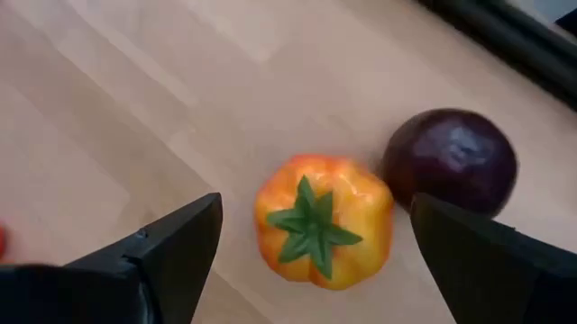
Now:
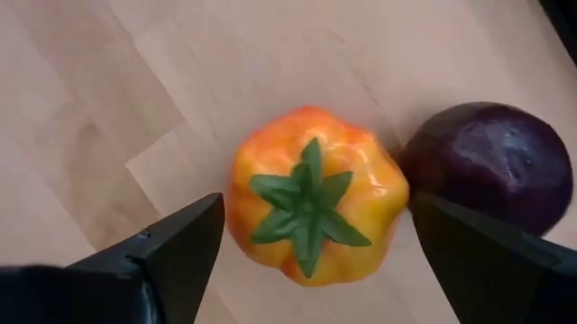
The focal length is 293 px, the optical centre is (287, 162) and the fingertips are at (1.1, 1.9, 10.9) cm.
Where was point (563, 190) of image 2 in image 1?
[505, 162]
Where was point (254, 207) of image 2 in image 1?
[275, 237]
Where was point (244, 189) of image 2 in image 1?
[265, 225]
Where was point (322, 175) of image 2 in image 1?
[314, 200]
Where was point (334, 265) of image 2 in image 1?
[345, 263]
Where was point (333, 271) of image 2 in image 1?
[346, 269]
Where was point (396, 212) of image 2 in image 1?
[384, 210]
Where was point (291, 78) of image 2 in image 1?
[282, 135]
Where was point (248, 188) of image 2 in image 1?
[267, 224]
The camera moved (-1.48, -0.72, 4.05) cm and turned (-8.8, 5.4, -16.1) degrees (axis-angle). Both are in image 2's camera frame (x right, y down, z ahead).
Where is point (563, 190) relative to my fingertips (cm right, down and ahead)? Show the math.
Match in image 1: (505, 162)
Lens distortion: small
Without the rotation = (505, 162) rotated by (8.8, -5.4, 16.1) degrees = (463, 172)
Disparity in x = 463 - 563 = -100 px
Pixels from centre = 463 - 287 = 176 px
Depth = (focal length * move right - pixels from centre * move ahead) / disparity = (293 * (-1.48) - 176 * 4.05) / (-100) = (-433.64 - 712.8) / (-100) = -1146.44 / (-100) = 11.5 cm
Right of the camera ~ 11.0 cm
Down from the camera ~ 1.1 cm
Offset = (right, down, depth) - fingertips = (11.0, 1.1, 11.5) - (1.1, 1.9, 10.9) = (9.9, -0.8, 0.6) cm
Between the fingers? no
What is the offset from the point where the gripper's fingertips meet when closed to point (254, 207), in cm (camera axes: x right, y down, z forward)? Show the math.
Match in image 1: (275, 237)
Lens distortion: small
Without the rotation = (275, 237) rotated by (8.8, -5.4, 16.1) degrees = (234, 182)
Disparity in y = 182 - 207 = -25 px
Pixels from centre = 182 - 162 = 20 px
Depth = (focal length * move down - pixels from centre * move ahead) / disparity = (293 * (-0.72) - 20 * 4.05) / (-25) = (-210.96 - 81) / (-25) = -291.96 / (-25) = 11.7 cm
Right of the camera = (x - centre x) * depth / focal length = (254 - 287) * 11.7 / 293 = -1.3 cm
Down from the camera = (y - centre y) * depth / focal length = (207 - 162) * 11.7 / 293 = 1.8 cm
Offset = (right, down, depth) - fingertips = (-1.3, 1.8, 11.7) - (1.1, 1.9, 10.9) = (-2.4, -0.1, 0.8) cm
Between the fingers? maybe
